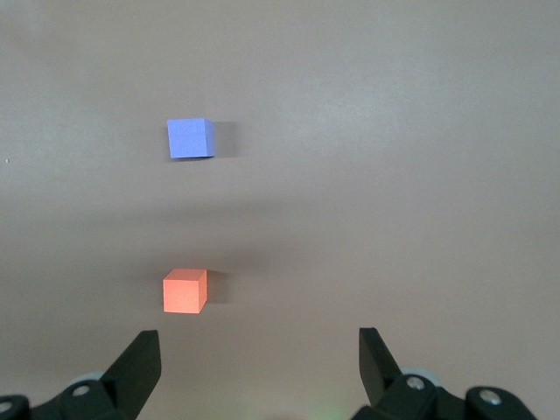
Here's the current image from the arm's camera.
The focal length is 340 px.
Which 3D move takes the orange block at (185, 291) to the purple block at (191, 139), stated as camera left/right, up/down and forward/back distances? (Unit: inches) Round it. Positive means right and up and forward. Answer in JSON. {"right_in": 1, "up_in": 10, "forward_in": -2}
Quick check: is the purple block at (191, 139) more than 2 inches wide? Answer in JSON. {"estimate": true}
